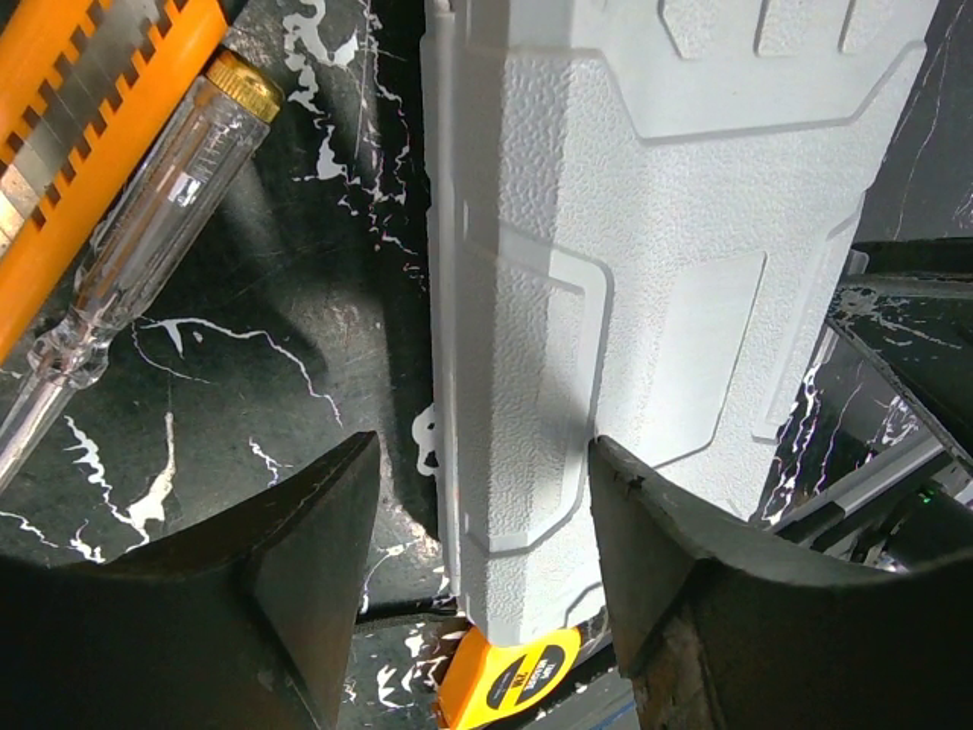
Are my finger tips less than 10 in off from the yellow tape measure? True or false? Answer: True.
